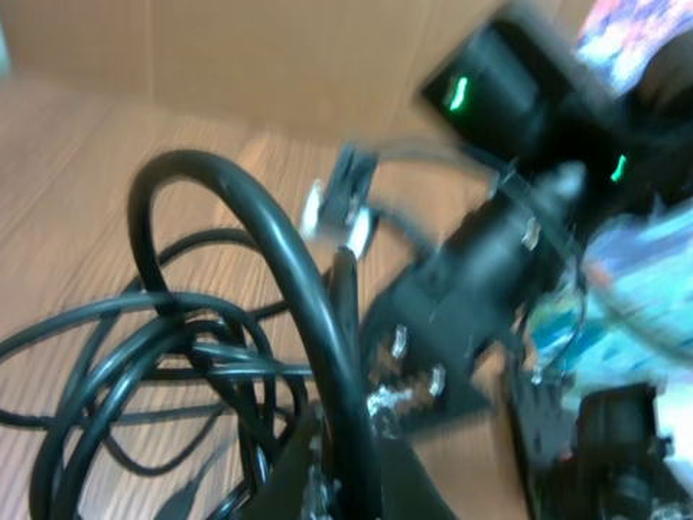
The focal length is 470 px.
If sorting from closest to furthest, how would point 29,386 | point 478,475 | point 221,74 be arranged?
point 29,386 < point 478,475 < point 221,74

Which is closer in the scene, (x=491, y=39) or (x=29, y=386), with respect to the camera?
(x=491, y=39)

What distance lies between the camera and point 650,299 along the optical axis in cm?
104.8

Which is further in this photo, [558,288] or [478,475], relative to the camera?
[478,475]

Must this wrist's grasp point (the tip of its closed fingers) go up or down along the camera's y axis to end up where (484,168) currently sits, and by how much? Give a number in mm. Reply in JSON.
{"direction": "up", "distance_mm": 81}

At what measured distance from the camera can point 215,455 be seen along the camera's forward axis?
16.16 inches

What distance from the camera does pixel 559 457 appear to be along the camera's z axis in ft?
1.489

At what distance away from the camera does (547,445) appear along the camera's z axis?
462mm

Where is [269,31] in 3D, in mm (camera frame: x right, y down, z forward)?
(-110, -325, 668)

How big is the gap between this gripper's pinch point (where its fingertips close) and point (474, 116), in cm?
17.3

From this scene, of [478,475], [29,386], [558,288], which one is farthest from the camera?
[478,475]

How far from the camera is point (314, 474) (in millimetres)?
67

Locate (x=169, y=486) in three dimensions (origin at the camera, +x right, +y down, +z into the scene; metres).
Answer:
(-0.145, 0.185, 0.385)

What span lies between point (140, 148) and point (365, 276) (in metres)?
0.374

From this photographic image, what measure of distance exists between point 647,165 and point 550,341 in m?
1.065

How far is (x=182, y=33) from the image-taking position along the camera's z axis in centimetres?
67.7

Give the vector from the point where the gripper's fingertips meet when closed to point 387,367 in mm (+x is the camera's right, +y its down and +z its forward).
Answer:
(15, 11, 99)

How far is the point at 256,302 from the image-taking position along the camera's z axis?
0.536 metres

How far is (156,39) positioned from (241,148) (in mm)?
191

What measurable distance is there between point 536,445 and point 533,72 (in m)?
0.385

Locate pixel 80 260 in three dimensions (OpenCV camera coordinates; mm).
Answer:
(-291, 1, 518)

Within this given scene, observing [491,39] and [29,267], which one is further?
[29,267]

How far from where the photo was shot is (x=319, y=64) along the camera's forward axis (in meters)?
0.697

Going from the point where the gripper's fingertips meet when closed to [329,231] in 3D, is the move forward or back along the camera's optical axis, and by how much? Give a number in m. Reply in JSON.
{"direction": "forward", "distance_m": 0.143}

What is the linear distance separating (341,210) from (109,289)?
1.201ft

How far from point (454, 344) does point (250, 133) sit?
0.659m

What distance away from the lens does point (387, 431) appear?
0.259ft
